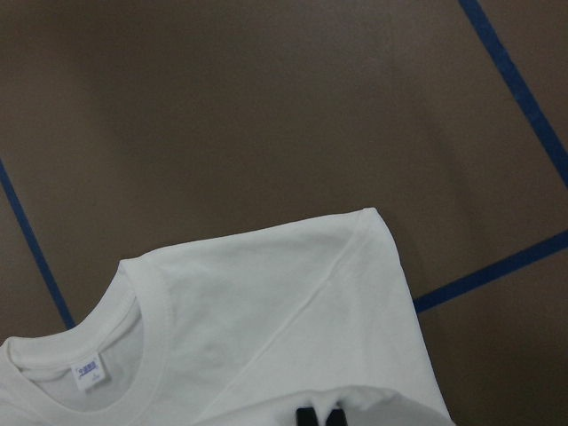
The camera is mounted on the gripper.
Query: Distance from the spot at pixel 335,106 to the spot at pixel 73,290 in cm? Leave out the unit.
Result: 25.9
Query: Does the spot at pixel 27,339 fall at a range of less than 60 cm from the camera? Answer yes or no.
Result: Yes
Query: Tell me how far it is between the spot at pixel 15,407 and the spot at pixel 181,163. Answer in cm. Leave out the unit.
Result: 26.1
Query: How far are the spot at pixel 155,18 and the spot at pixel 51,250 from each other in cm? Leave out the unit.
Result: 20.9
Query: Tell me the distance from the viewpoint to the spot at pixel 181,163. Answer in cm. Leave out the unit.
Result: 31.7
Query: Is the spot at pixel 73,290 less than 82 cm out from the lens? Answer yes or no.
Result: Yes
